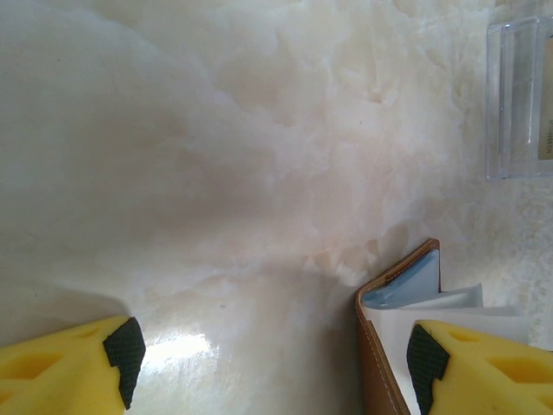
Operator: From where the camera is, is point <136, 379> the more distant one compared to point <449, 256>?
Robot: No.
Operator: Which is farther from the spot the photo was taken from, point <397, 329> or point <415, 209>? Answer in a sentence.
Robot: The farther one is point <415, 209>.
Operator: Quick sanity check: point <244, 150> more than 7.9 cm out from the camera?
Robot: Yes.
